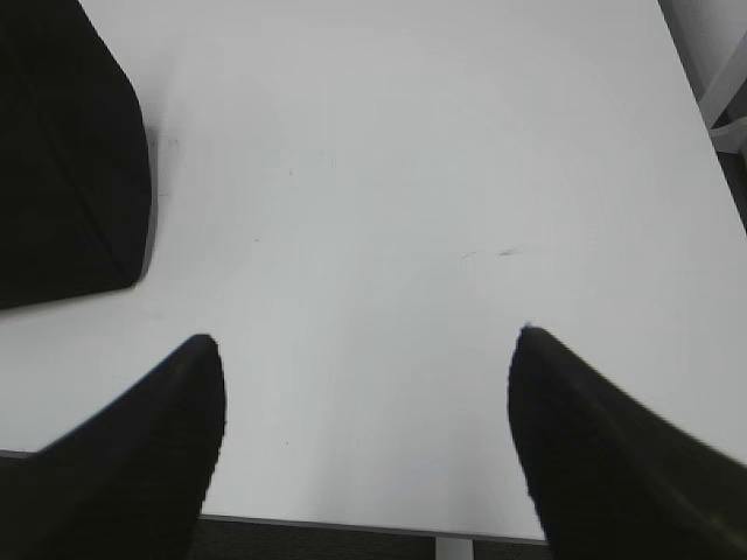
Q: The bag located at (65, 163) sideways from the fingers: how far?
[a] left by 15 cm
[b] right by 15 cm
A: [a]
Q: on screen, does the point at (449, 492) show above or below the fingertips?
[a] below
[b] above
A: [a]
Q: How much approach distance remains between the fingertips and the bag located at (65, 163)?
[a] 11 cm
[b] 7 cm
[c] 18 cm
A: [c]
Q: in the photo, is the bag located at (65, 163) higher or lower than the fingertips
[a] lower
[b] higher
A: [b]
